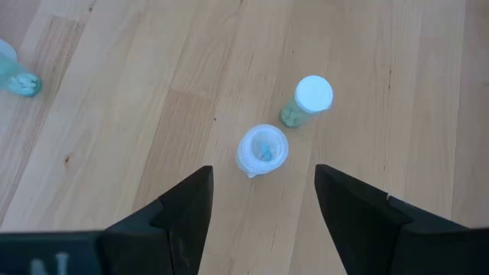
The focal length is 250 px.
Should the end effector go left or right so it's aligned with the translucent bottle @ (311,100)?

right

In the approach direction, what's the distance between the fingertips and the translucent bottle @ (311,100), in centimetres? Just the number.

7.4

